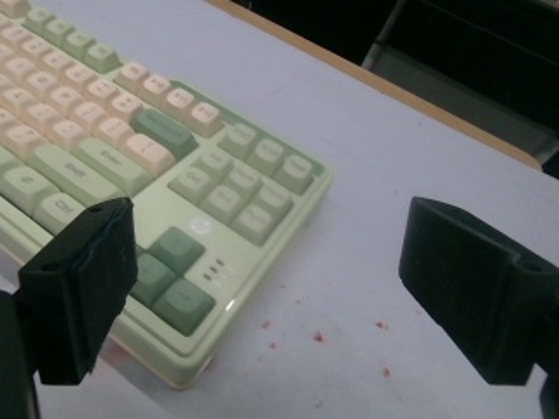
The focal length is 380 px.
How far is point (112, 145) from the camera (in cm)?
20.6
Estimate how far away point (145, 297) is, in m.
0.153
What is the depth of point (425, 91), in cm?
154.8
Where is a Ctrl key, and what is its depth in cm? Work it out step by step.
Location: (58, 210)
Edges: (43, 225), (71, 197)
Size in pixels = √((71 − 43)² + (225 − 197)²) = 40 px
Actual size ≈ 1.7 cm
Distance from the camera = focal length × actual size / size in pixels = 380 × 1.7 / 40 = 16.1 cm
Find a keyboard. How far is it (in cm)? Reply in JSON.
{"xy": [32, 124], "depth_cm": 20.1}
